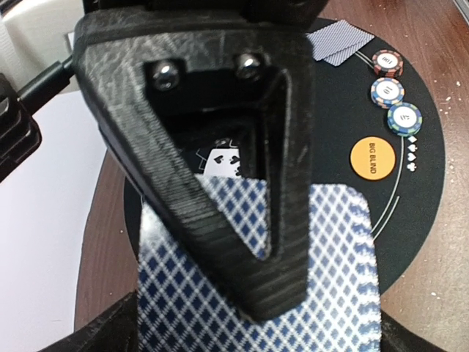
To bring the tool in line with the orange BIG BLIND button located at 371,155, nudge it right.
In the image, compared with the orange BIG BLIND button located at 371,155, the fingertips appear lower.
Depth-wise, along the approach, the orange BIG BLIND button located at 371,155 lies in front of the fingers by 16.6 centimetres.
